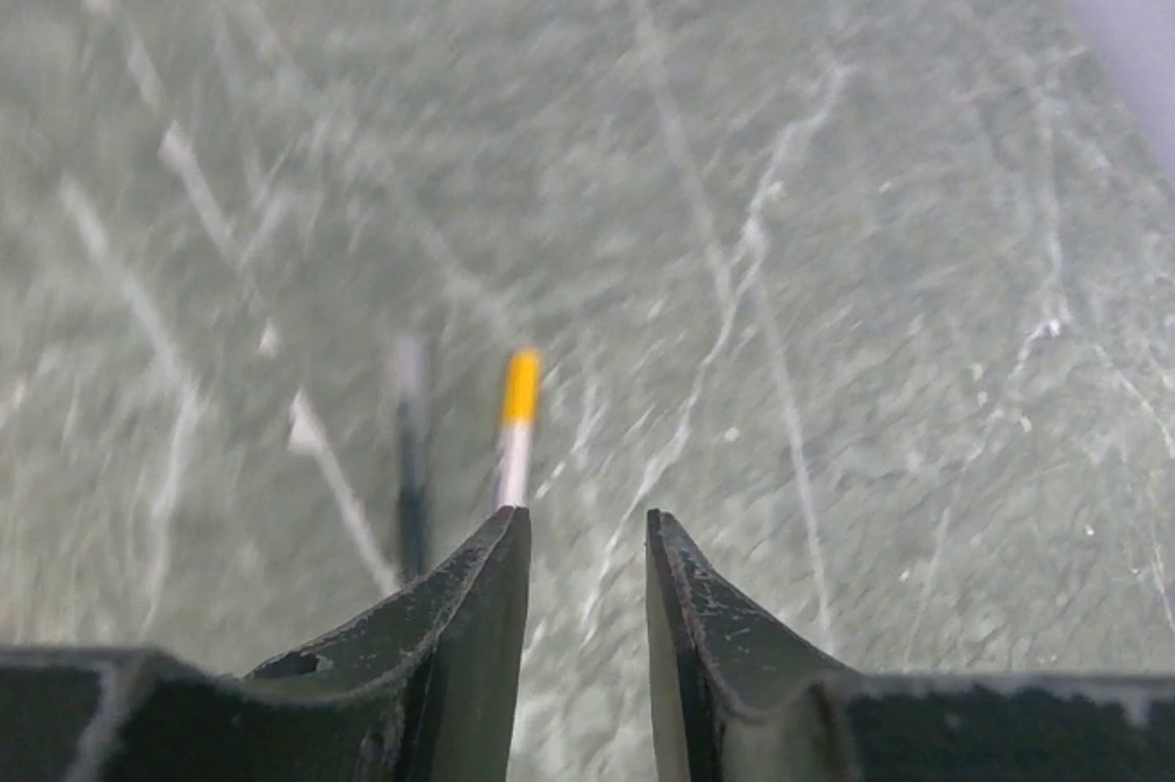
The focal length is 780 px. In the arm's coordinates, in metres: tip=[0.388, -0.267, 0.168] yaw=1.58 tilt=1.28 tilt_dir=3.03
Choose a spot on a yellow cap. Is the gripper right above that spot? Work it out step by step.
Yellow cap: pixel (519, 408)
Spot straight below the gripper: (454, 622)
Offset right in the picture ~ 0.017 m
Offset up in the picture ~ 0.084 m
Picture right, in the arm's axes = (cos(yaw), sin(yaw)) = (cos(1.58), sin(1.58)) = (-0.009, 1.000)
Picture up, in the arm's axes = (-sin(yaw), cos(yaw)) = (-1.000, -0.009)
Move = offset right * picture right + offset up * picture up = 0.017 * (-0.009, 1.000) + 0.084 * (-1.000, -0.009) = (-0.084, 0.016) m
Goal = tip + move = (0.388, -0.267) + (-0.084, 0.016) = (0.304, -0.251) m
Distance to move = sqrt((-0.084)**2 + 0.016**2) = 0.086 m
Lined up (within 0.02 m)? 0.086 >= 0.02, so no
